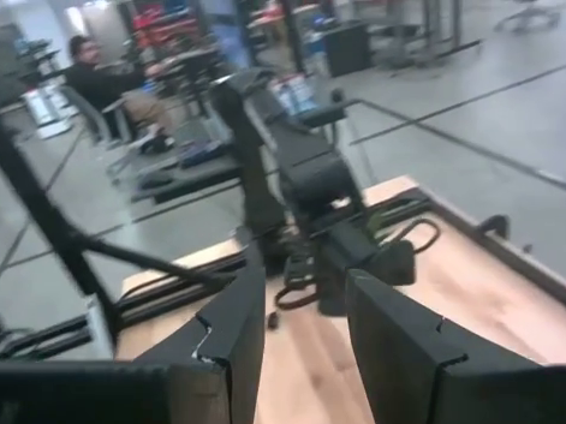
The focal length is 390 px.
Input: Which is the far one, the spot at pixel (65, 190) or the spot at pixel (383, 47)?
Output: the spot at pixel (383, 47)
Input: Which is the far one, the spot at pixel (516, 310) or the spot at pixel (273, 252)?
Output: the spot at pixel (273, 252)
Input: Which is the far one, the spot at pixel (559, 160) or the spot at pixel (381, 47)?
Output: the spot at pixel (381, 47)
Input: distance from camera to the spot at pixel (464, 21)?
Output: ~5.20 m
